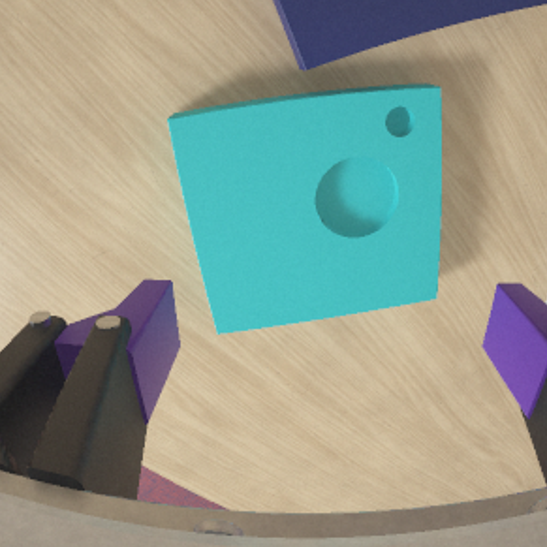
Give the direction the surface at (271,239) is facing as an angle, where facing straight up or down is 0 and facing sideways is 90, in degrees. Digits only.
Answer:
0
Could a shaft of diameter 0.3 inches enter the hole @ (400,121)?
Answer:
Yep
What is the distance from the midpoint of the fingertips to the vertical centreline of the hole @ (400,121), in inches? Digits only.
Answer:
2.1
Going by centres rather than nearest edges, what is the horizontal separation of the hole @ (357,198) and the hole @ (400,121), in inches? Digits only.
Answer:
1.5
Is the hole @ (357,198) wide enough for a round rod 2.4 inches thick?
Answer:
Nope
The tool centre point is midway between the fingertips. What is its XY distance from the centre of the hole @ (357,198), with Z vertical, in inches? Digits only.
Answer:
1.1
